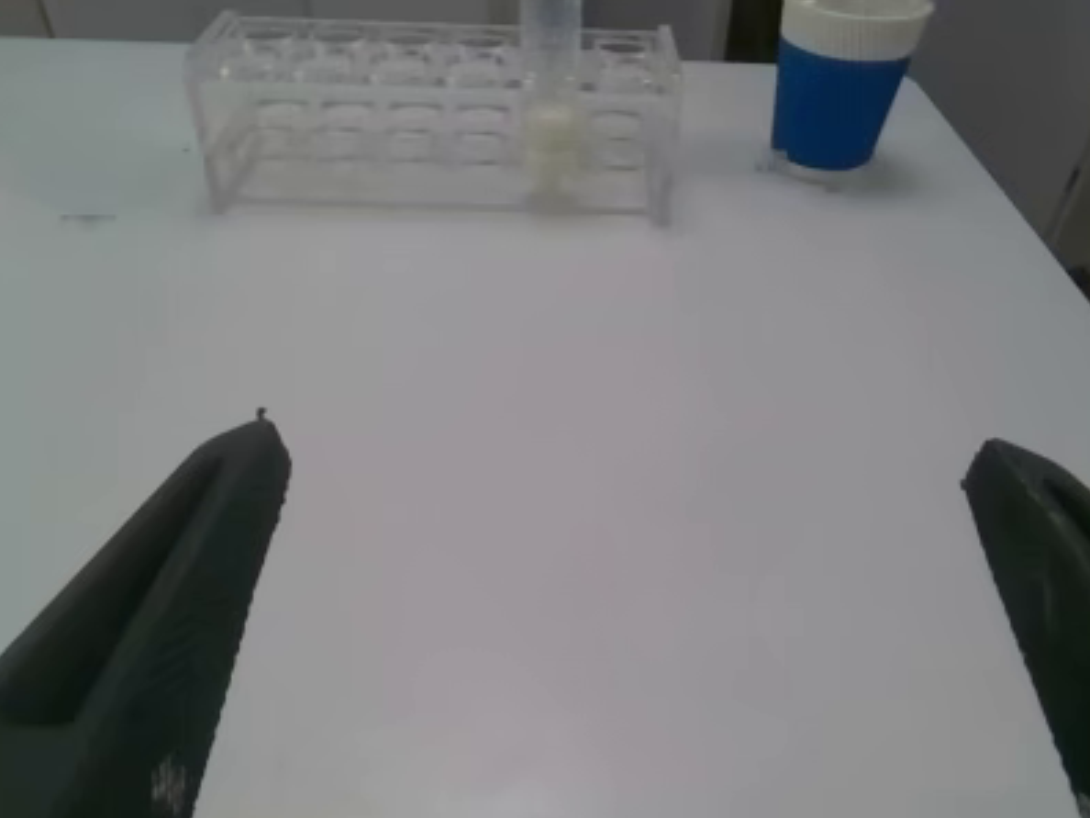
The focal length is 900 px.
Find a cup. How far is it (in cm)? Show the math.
Pixel: (849, 34)
Edges: (779, 77), (895, 88)
Span in pixels = √((895 − 779)² + (88 − 77)²) = 117 px
Physical span ≈ 6.0 cm
Depth = focal length × physical span / span in pixels = 900 × 6.0 / 117 = 46.2 cm
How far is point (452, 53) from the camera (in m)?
0.459
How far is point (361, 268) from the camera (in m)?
0.427
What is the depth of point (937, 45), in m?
1.434
